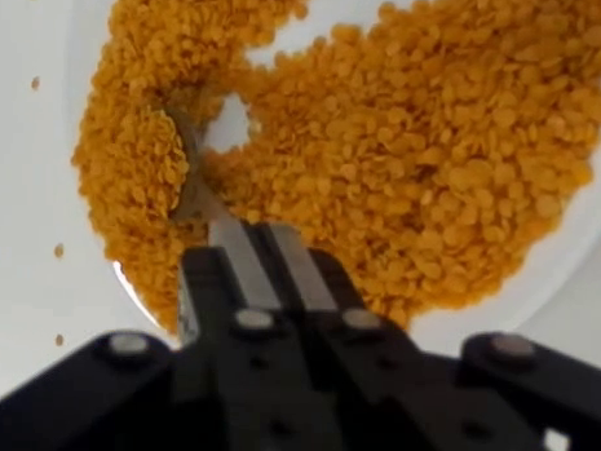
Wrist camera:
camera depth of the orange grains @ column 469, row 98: 22 centimeters.
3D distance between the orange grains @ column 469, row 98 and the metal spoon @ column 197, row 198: 8 centimeters.
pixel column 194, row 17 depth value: 27 centimeters.
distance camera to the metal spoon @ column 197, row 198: 26 centimeters.
